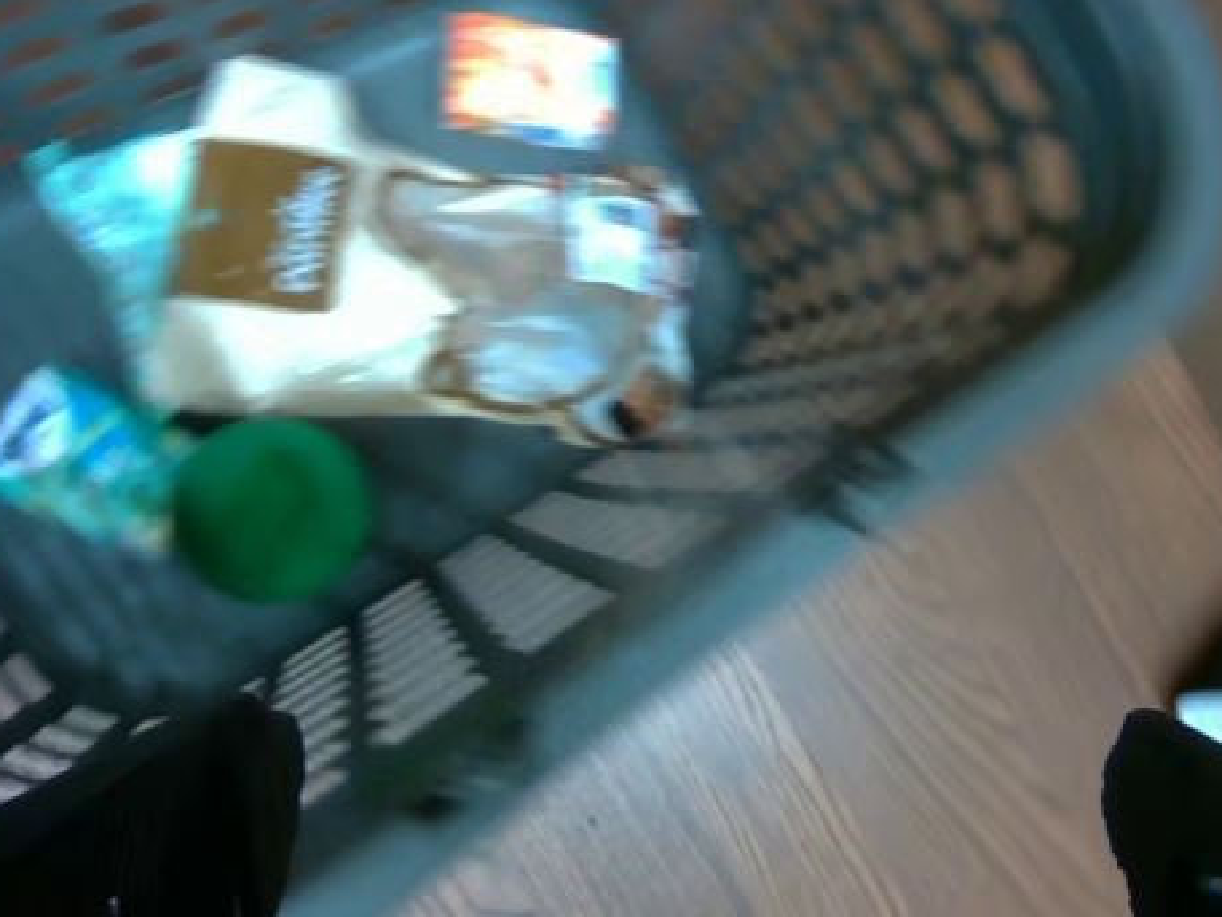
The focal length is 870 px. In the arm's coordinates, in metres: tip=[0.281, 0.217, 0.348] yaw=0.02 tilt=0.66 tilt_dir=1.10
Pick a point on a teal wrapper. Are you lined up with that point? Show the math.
Teal wrapper: pixel (79, 459)
Going straight down, the gripper lands at: (442, 583)
Offset right in the image ≈ -0.143 m
Offset up in the image ≈ 0.051 m
Image right, in the arm's axes = (cos(yaw), sin(yaw)) = (cos(0.02), sin(0.02)) = (1.000, 0.020)
Image up, in the arm's axes = (-sin(yaw), cos(yaw)) = (-0.020, 1.000)
Move = offset right × image right + offset up × image up = -0.143 × (1.000, 0.020) + 0.051 × (-0.020, 1.000) = (-0.144, 0.048) m
Goal = tip + move = (0.281, 0.217) + (-0.144, 0.048) = (0.137, 0.265) m
Length of the move = √((-0.144)² + 0.048²) = 0.152 m
Lined up (within 0.02 m)? 0.152 ≥ 0.02, so no
